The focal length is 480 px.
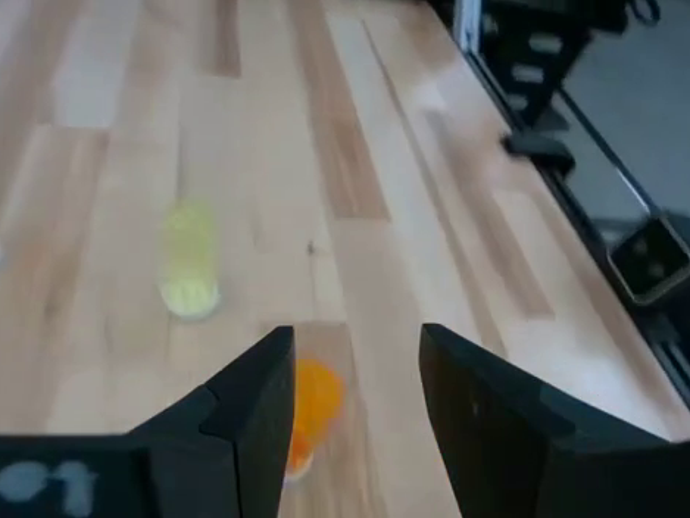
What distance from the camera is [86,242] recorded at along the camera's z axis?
9.49 inches

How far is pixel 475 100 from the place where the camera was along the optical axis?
0.442 metres

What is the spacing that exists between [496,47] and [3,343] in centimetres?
63.4

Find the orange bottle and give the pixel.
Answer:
[312, 411]

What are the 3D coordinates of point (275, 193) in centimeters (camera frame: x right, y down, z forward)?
(-4.4, -4.1, 30.0)

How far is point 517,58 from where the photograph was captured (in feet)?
2.111

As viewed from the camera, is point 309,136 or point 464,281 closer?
point 464,281

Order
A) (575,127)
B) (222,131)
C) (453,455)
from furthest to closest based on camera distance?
(575,127) > (222,131) > (453,455)

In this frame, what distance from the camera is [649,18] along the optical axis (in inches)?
27.47

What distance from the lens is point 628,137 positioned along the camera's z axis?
7.718 feet

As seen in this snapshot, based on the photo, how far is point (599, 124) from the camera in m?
2.358

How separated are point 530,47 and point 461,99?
276mm

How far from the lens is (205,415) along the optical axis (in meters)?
0.064

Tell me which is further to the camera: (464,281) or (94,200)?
(464,281)

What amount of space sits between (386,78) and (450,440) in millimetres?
393

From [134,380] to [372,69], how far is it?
34.3 centimetres

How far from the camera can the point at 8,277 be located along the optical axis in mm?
217

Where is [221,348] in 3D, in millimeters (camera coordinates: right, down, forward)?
(-59, 42, 222)
